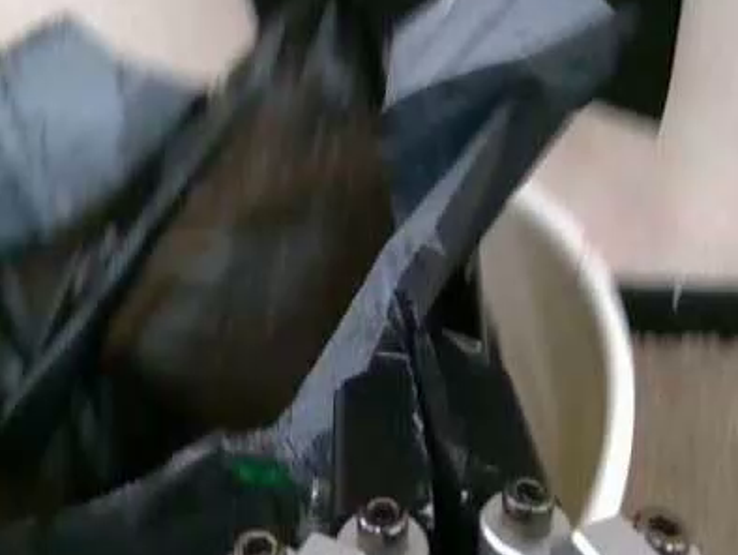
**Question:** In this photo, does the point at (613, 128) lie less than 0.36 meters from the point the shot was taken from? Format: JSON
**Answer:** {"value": false}

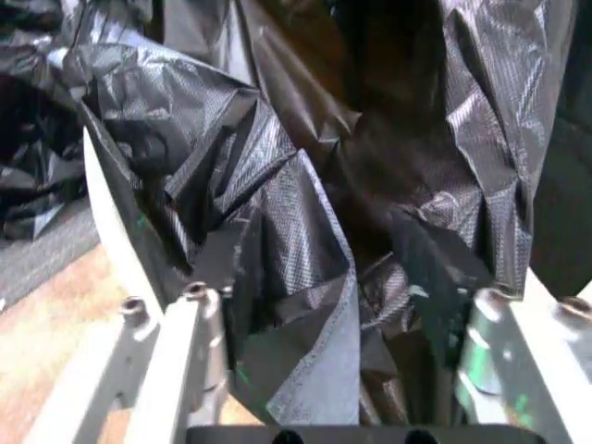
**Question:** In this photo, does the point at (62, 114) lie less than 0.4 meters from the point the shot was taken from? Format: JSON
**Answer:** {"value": false}

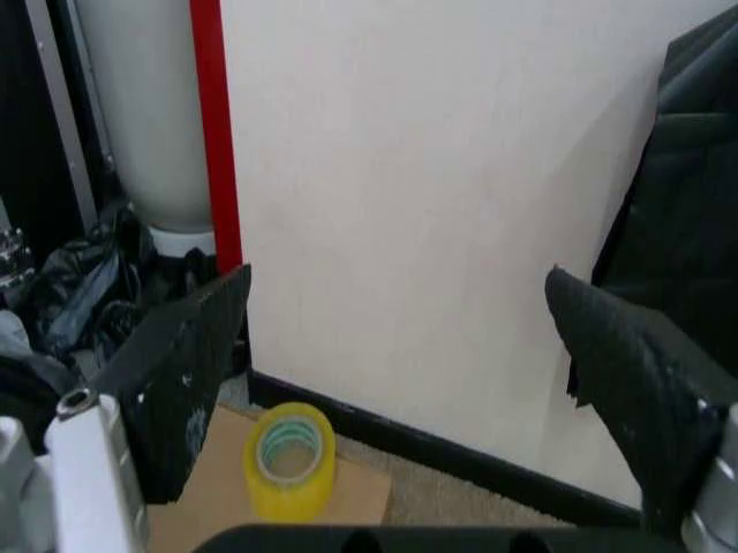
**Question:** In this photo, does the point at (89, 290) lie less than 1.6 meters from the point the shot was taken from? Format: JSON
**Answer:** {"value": true}

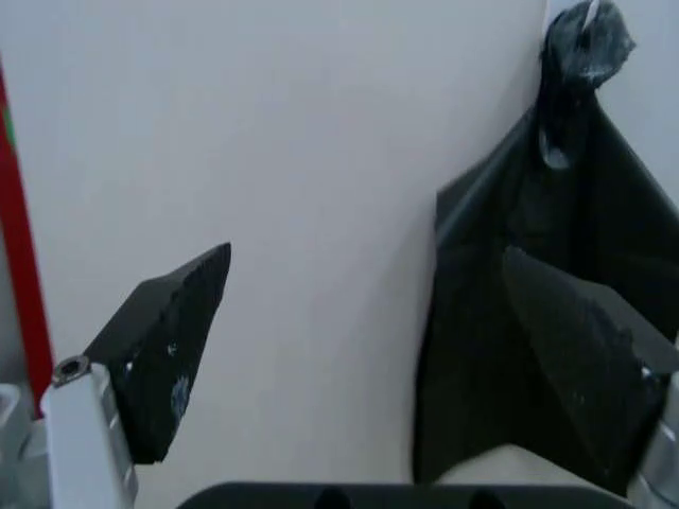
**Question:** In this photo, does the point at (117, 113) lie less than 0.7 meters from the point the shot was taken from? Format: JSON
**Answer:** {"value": true}

